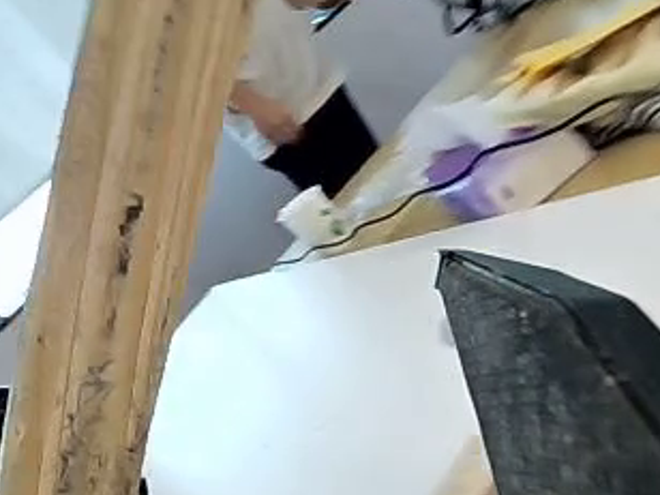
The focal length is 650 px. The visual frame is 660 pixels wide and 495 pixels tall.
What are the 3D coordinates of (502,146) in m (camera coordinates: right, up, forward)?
(0.148, 0.090, 0.619)

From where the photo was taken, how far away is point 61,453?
0.357ft

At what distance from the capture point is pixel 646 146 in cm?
57.0

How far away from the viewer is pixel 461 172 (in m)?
0.638

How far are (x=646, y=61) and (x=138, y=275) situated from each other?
1.854ft

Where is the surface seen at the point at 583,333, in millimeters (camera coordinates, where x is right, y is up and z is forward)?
(25, -9, 73)

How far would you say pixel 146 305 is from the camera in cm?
11.4

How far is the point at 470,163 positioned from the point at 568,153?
7.8 cm

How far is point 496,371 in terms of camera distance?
9.0cm

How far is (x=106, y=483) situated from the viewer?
0.366 ft

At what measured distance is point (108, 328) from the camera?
11.1 centimetres

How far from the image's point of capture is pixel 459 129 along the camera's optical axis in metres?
0.628

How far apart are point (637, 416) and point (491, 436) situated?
0.030 metres

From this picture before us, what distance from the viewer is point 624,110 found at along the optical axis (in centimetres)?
58.2

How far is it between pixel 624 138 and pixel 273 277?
47.7cm

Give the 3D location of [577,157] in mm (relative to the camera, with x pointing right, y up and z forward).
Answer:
(207, 77, 614)
